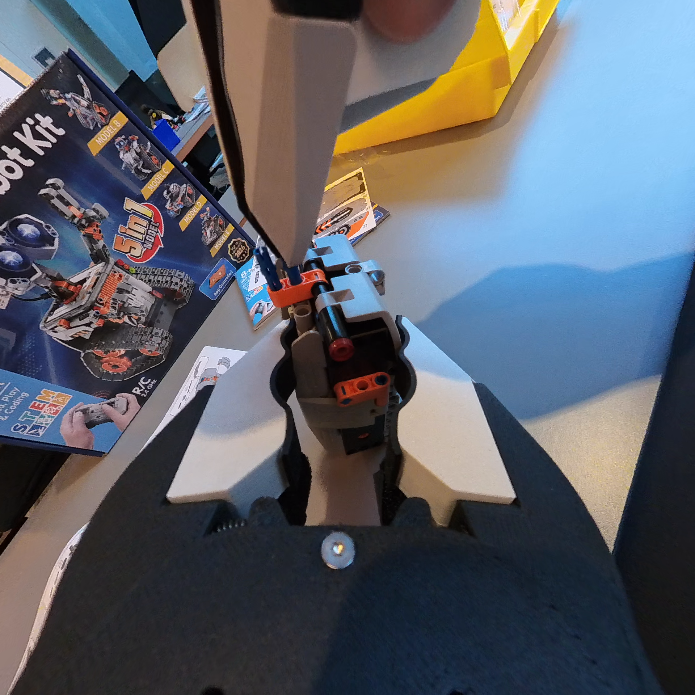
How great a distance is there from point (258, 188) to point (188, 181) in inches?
12.83

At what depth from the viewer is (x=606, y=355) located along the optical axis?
5.93 inches

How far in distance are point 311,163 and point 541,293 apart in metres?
0.174

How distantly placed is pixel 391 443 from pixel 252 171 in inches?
2.94

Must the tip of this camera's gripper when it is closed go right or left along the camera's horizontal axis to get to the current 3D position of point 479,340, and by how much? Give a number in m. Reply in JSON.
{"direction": "right", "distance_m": 0.085}

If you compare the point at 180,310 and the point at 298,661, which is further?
the point at 180,310

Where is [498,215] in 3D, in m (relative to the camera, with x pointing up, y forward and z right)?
(0.103, 0.227, 0.118)

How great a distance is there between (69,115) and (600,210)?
1.363 ft

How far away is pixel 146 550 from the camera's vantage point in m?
0.054

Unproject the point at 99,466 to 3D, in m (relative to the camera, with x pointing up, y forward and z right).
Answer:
(-0.138, 0.340, -0.289)

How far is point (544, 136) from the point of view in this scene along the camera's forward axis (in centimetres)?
24.2

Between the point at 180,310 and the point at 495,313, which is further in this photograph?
the point at 180,310

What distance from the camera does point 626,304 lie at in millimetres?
157

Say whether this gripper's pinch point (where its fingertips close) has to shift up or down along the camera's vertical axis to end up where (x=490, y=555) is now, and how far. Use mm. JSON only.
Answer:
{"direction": "down", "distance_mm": 50}

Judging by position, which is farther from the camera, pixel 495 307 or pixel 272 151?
pixel 495 307

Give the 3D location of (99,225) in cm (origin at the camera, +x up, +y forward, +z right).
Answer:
(11.7, 27.8, -23.7)

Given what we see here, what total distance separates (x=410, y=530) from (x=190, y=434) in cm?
5.9

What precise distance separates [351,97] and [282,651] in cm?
10.0

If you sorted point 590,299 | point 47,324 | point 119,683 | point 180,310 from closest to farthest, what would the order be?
point 119,683, point 590,299, point 47,324, point 180,310

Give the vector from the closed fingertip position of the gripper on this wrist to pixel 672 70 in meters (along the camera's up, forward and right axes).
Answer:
(0.187, 0.059, 0.237)

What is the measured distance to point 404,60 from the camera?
0.065m

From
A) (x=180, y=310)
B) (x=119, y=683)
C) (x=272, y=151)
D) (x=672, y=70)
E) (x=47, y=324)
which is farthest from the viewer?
(x=180, y=310)

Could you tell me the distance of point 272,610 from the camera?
0.143 ft

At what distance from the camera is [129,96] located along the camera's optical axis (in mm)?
1975

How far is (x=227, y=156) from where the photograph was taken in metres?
0.080

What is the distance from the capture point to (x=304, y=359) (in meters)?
0.109

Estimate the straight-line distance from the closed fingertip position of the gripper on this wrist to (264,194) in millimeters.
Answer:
85
